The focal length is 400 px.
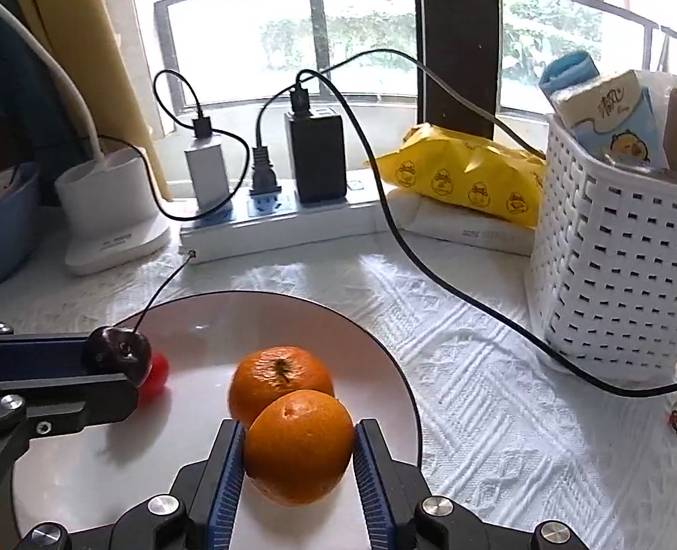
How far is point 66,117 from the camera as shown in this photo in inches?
12.73

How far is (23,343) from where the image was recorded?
0.114m

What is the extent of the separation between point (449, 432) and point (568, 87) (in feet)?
0.575

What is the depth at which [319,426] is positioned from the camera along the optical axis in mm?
105

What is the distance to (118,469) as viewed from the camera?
14.4cm

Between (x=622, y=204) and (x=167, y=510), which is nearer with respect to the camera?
(x=167, y=510)

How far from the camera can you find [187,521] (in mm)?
66

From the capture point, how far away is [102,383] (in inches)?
4.47

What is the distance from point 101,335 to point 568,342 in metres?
0.212

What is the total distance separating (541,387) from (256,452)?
0.501ft

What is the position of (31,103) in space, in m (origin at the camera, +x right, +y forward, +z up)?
(-0.328, 0.316, 0.205)

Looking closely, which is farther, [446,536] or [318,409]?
[318,409]

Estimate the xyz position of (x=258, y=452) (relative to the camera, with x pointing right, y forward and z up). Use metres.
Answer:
(-0.022, 0.101, -0.049)

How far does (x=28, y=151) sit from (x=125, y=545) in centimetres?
53.5

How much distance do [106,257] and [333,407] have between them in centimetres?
26.5

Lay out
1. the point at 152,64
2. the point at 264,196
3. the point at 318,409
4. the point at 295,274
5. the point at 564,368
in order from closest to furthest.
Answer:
the point at 318,409 → the point at 564,368 → the point at 295,274 → the point at 264,196 → the point at 152,64

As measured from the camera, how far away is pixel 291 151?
0.913 ft

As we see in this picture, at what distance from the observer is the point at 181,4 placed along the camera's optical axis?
1427 mm

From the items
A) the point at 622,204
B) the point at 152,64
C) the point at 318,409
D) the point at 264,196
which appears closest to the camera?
the point at 318,409

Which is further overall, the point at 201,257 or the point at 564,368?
the point at 201,257

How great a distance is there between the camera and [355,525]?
12.3 centimetres

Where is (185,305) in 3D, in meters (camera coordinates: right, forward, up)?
(-0.083, 0.207, -0.016)

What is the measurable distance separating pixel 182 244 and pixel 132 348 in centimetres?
16.5
